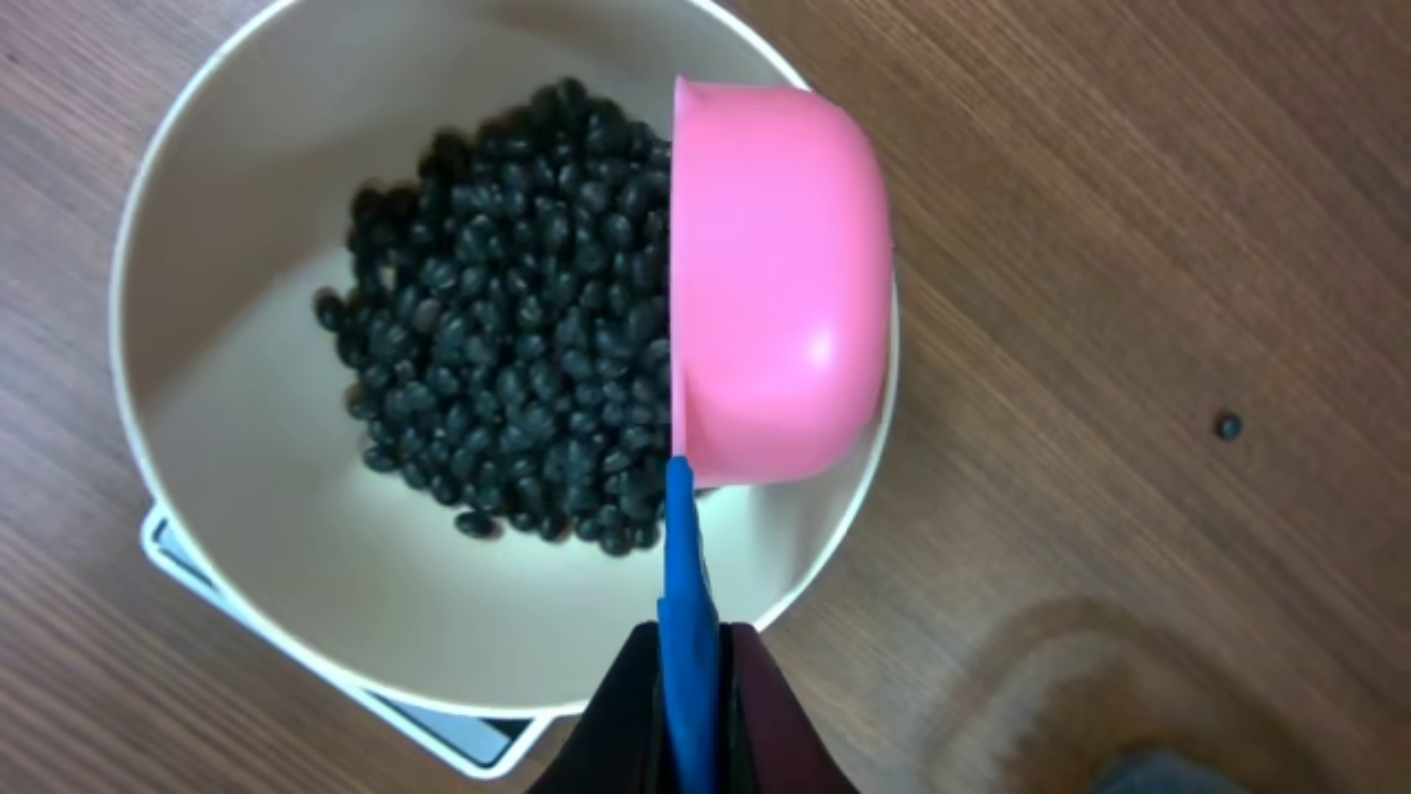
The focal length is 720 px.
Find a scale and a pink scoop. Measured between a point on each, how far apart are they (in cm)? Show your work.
Scale: at (481, 746), depth ≈ 25.2 cm
Pink scoop: at (781, 234), depth ≈ 11.7 cm
Difference across the image ≈ 17.6 cm
Depth difference = 25.2 - 11.7 = 13.5 cm
Distance = √(difference across the image² + depth difference²) = √(17.6² + 13.5²) = 22.2 cm
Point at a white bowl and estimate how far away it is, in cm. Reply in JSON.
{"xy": [477, 627], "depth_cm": 18.6}
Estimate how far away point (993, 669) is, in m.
0.278
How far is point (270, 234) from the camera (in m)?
0.181
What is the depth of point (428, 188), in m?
0.197
